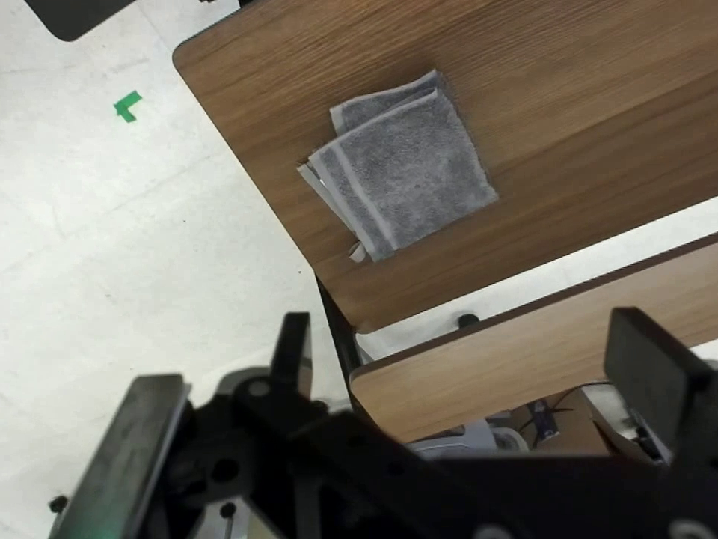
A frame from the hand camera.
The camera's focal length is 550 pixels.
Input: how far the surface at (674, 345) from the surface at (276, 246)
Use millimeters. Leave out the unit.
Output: 1433
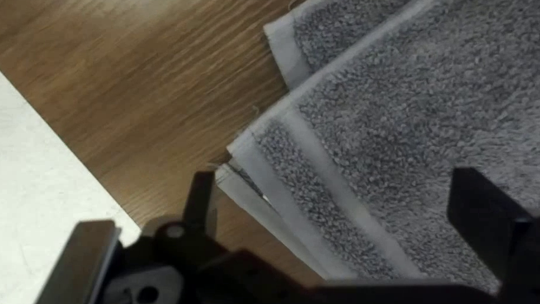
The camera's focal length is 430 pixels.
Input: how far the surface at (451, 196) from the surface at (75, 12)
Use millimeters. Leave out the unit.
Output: 196
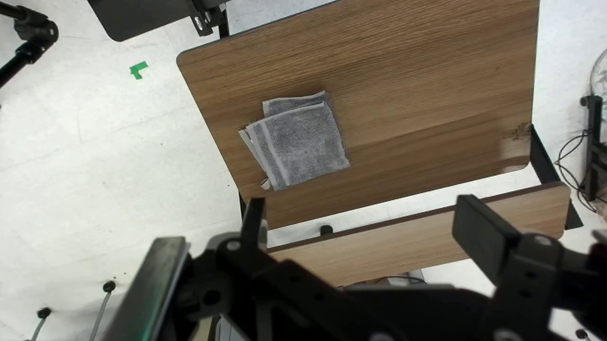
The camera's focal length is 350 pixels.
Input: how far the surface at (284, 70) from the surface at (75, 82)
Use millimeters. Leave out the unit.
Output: 1116
